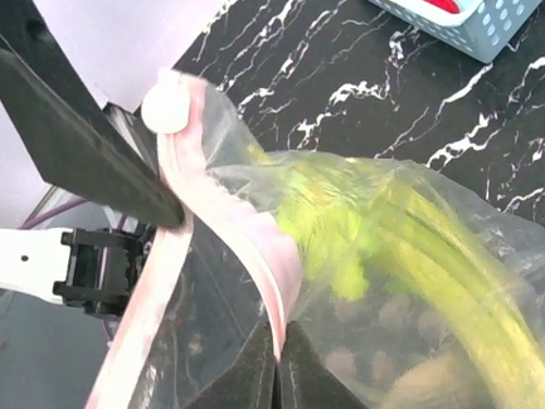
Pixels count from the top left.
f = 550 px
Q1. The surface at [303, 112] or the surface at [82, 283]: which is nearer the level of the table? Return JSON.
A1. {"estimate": "surface at [303, 112]"}

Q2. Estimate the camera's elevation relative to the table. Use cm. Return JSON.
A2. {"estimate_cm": 43.8}

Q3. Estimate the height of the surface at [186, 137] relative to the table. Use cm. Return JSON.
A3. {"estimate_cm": 32.2}

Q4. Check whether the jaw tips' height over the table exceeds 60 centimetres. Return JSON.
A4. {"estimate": false}

